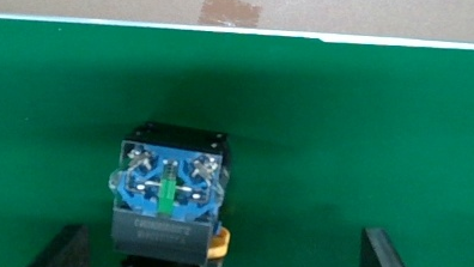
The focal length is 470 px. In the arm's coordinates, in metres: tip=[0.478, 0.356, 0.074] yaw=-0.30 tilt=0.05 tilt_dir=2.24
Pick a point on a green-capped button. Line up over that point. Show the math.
Green-capped button: at (163, 232)
Spot straight below the gripper: (228, 240)
Gap right in the image ≈ -0.019 m
Gap up in the image ≈ 0.010 m
Image right, in the arm's axes = (cos(yaw), sin(yaw)) = (cos(-0.30), sin(-0.30)) = (0.955, -0.296)
Image up, in the arm's axes = (-sin(yaw), cos(yaw)) = (0.296, 0.955)
Move = gap right * image right + gap up * image up = -0.019 * (0.955, -0.296) + 0.010 * (0.296, 0.955) = (-0.015, 0.015) m
Goal = tip + move = (0.478, 0.356) + (-0.015, 0.015) = (0.463, 0.371) m
Length of the move = sqrt((-0.015)^2 + 0.015^2) = 0.021 m
Lined up before moving (within 0.02 m)? 0.021 >= 0.02, so no
